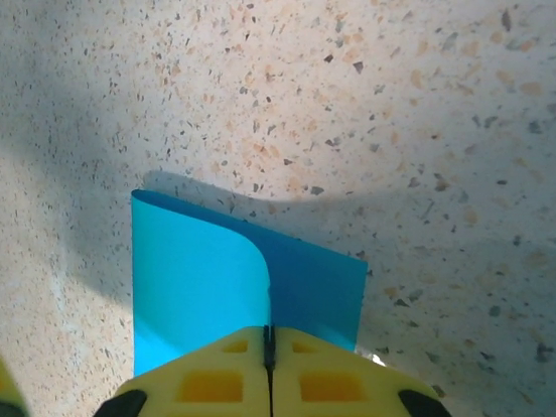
farthest of point (513, 102) and point (128, 140): point (128, 140)
estimated depth of point (89, 49) (meters): 0.172
point (362, 172) distance to camera (meters): 0.092
distance camera to point (547, 174) (meters): 0.069
camera proximity point (519, 289) vs point (108, 306): point (519, 289)
spatial distance point (362, 172) to point (513, 102) (meters): 0.033
spatial distance point (128, 140) to point (108, 306) (meters): 0.083
